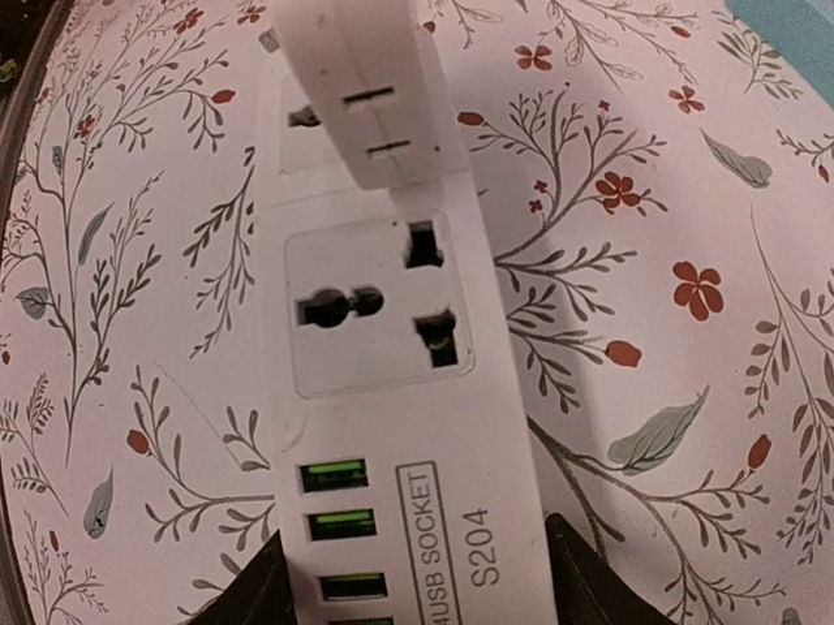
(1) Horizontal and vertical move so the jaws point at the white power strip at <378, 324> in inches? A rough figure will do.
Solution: Left: 0 inches; up: 2 inches.
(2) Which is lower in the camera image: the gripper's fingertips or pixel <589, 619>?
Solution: Pixel <589, 619>.
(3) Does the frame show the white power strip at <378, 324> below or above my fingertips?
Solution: Above.
